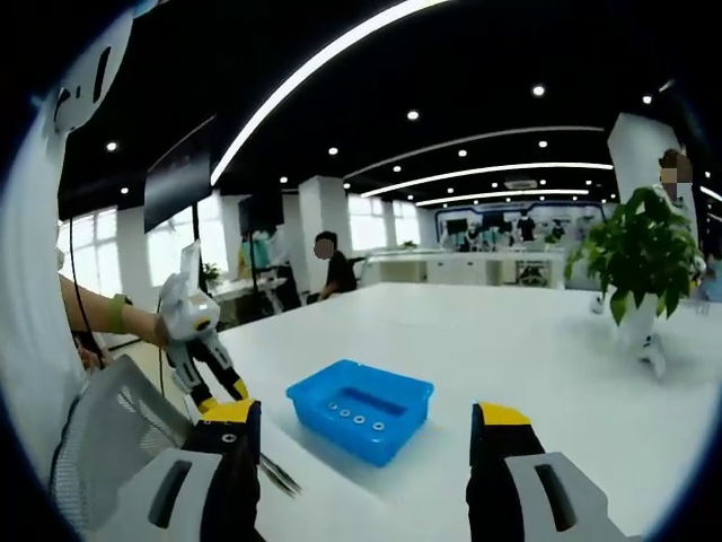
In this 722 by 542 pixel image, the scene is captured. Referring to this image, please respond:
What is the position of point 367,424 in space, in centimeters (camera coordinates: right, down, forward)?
(0.4, 18.0, 28.5)

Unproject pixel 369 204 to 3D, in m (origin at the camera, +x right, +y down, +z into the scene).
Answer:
(0.115, -1.910, 5.141)

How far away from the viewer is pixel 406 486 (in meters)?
0.179

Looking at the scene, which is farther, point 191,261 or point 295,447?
point 191,261

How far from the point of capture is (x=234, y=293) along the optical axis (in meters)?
1.917

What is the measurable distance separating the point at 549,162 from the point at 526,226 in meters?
1.565

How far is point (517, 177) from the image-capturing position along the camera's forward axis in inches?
158.25

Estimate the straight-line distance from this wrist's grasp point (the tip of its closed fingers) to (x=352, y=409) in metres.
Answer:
0.225

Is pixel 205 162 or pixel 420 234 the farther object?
pixel 420 234

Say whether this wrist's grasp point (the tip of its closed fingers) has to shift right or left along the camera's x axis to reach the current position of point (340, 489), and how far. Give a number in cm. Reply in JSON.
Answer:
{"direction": "left", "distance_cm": 2.9}

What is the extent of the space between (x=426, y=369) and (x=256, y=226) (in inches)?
73.80

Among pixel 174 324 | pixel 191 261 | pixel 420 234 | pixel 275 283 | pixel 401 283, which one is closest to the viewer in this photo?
pixel 174 324

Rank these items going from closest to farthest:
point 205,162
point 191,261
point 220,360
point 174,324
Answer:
point 174,324 → point 220,360 → point 205,162 → point 191,261

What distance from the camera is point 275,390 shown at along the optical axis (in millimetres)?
385

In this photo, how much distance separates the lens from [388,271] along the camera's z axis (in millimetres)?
3502

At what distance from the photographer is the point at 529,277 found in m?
3.653

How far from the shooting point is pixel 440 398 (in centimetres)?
32.5

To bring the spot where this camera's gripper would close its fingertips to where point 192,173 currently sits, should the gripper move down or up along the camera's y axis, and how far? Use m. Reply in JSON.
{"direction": "up", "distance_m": 0.498}

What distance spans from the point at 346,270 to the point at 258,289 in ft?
2.818

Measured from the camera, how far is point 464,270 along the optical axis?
8.394ft

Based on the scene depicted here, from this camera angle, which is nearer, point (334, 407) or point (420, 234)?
point (334, 407)

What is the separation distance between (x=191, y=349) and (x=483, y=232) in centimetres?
556.6

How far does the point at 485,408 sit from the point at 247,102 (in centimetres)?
291.2

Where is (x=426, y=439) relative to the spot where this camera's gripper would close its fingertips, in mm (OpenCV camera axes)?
(73, 123, 119)

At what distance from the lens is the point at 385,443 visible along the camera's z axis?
7.77 inches

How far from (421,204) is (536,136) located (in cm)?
317.9

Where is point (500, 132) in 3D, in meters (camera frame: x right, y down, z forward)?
(2.006, -2.319, 2.526)
